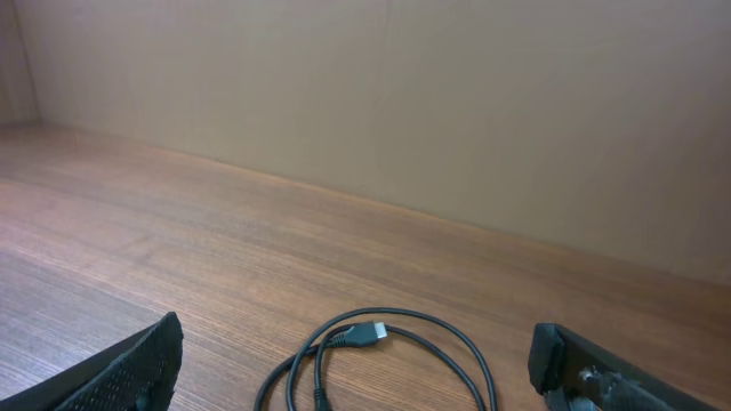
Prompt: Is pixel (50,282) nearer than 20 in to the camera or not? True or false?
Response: True.

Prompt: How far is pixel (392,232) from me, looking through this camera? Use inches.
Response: Depth: 22.1 in.

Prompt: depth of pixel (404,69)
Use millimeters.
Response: Pixel (404,69) sits about 572 mm away.

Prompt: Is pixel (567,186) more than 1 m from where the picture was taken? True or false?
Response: False.

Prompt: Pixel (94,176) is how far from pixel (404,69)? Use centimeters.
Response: roughly 54.1 cm

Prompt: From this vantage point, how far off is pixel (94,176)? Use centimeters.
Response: Looks like 61.4 cm.

